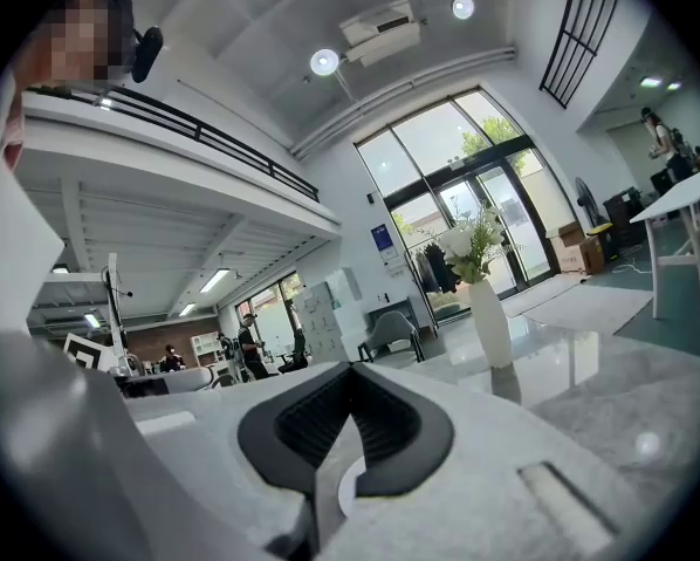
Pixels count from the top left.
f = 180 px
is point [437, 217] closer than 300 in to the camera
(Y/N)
Y
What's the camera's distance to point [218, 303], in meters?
5.283 m
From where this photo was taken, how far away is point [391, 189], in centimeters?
340.0 cm
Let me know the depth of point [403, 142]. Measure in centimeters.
324.6 cm
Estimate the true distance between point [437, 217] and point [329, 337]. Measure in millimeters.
3075 mm
